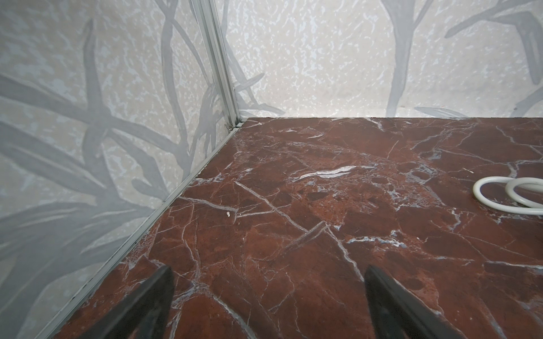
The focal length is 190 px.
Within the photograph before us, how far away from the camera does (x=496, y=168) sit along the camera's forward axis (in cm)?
25.0

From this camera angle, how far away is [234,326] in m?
0.160

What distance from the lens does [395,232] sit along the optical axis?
0.203m

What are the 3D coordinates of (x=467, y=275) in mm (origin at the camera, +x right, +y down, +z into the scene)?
(170, 86, 164)

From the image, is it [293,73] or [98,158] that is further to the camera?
[293,73]

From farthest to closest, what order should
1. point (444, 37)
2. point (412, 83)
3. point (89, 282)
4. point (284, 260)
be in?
point (412, 83), point (444, 37), point (89, 282), point (284, 260)

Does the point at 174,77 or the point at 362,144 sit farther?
the point at 174,77

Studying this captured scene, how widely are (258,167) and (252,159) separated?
0.090ft

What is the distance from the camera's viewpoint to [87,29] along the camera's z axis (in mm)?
246

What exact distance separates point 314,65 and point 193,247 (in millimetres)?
405

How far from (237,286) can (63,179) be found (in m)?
0.250

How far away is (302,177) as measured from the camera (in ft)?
0.960

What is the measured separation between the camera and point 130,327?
6.7 centimetres

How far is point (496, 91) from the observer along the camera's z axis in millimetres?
349

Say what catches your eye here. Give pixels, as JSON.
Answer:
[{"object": "white cord", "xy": [499, 199]}]

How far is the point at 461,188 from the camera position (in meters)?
0.234

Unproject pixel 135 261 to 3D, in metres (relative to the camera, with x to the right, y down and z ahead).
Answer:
(-0.158, 0.101, 0.222)

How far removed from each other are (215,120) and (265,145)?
0.621 feet
